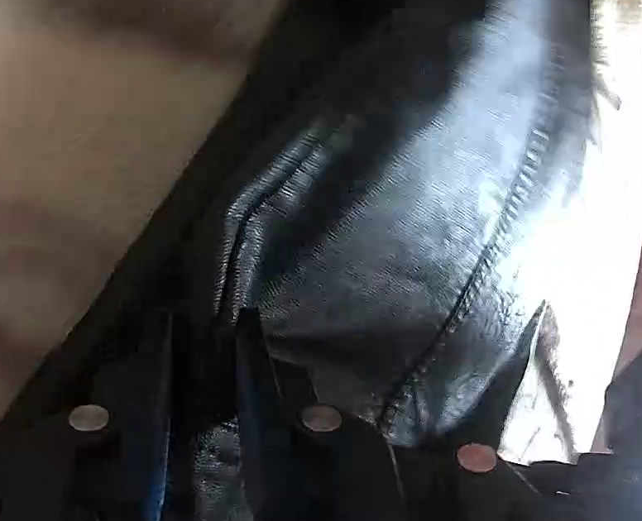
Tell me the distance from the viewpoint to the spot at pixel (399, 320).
Around 0.154m.
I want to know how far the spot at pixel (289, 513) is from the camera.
Around 0.075m.
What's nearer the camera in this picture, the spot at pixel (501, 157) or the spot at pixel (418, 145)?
The spot at pixel (418, 145).
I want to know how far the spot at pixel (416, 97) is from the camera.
Around 0.134m.
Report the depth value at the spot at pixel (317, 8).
Around 0.157m.
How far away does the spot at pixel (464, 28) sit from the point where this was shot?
Around 0.140m.
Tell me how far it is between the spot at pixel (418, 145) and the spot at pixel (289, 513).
Around 0.099m.
